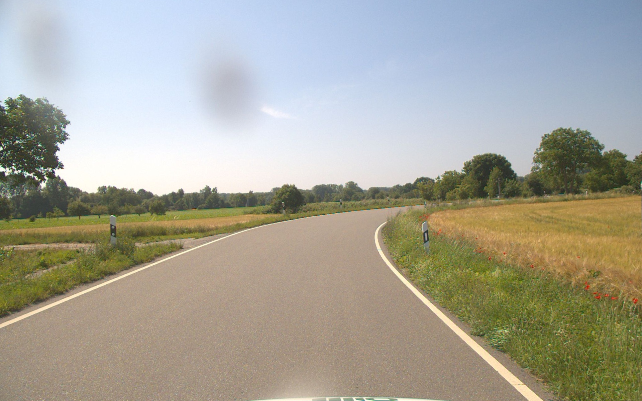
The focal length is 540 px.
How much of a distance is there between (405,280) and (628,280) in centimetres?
415

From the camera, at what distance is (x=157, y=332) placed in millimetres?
6188

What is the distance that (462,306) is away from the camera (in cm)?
724

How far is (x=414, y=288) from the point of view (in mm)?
9699

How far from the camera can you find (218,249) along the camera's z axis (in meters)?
16.4

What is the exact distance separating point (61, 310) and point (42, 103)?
33.6 metres

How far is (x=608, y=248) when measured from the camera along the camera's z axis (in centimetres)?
1252

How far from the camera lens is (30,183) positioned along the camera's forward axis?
34157mm

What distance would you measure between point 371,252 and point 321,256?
185 cm

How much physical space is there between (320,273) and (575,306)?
5.61 m

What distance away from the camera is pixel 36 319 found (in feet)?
22.6

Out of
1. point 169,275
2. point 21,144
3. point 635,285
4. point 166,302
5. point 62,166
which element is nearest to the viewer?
point 635,285

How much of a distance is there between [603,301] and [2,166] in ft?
138

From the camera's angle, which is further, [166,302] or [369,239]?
[369,239]

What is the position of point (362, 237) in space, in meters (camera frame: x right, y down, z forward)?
(1.40, 1.50, 20.99)

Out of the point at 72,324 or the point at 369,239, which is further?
the point at 369,239

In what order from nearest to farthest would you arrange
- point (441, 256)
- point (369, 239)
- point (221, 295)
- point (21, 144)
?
point (221, 295)
point (441, 256)
point (369, 239)
point (21, 144)

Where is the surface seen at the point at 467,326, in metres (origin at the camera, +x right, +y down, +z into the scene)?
(1.76, 1.54, 6.71)

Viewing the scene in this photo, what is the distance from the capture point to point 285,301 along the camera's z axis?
323 inches

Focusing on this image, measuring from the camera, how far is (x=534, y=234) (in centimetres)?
1950

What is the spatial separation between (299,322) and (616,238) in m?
13.4

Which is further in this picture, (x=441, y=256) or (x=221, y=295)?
(x=441, y=256)

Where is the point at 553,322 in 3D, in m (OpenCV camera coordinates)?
(2.23, 1.17, 5.30)
